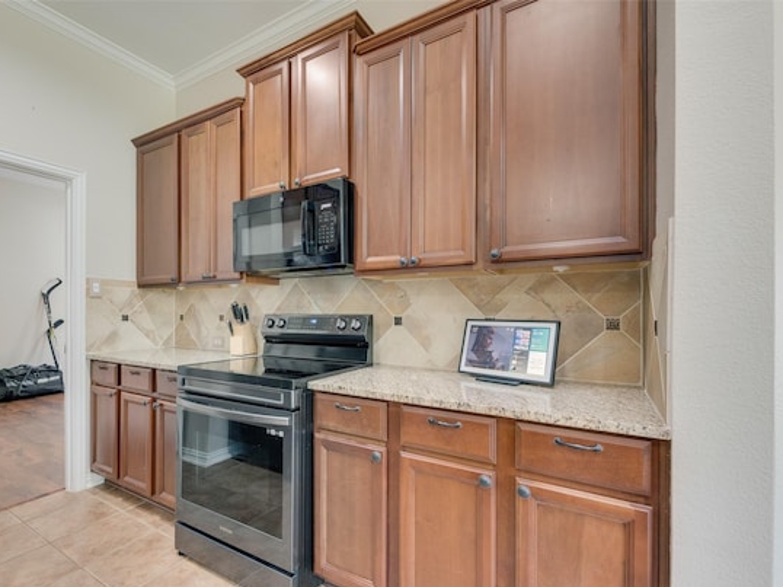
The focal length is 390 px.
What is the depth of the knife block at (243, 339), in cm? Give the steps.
Endpoints: (245, 322), (244, 356)
Actual size ≈ 21.9 cm
Size in pixels = √((245 - 244)² + (356 - 322)²) = 34 px
Depth = focal length × actual size / size in pixels = 390 × 21.9 / 34 = 251.2 cm
